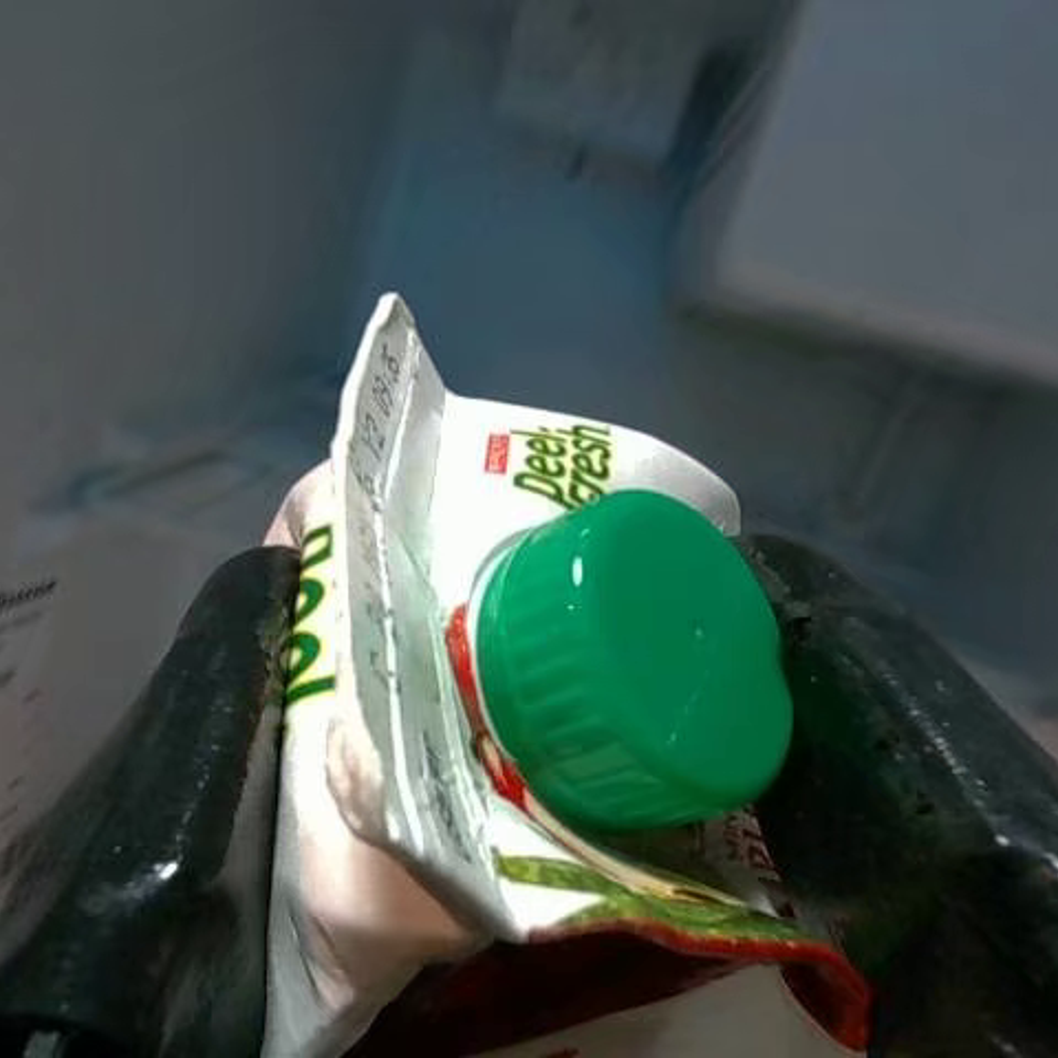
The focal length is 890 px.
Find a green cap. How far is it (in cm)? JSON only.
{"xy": [633, 693], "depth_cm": 6.8}
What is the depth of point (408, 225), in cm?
44.9
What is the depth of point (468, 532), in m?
0.091
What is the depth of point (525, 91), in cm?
42.2
